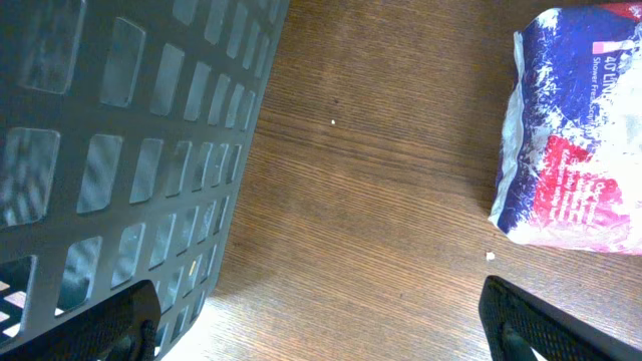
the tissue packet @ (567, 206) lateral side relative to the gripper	right
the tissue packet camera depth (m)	0.174
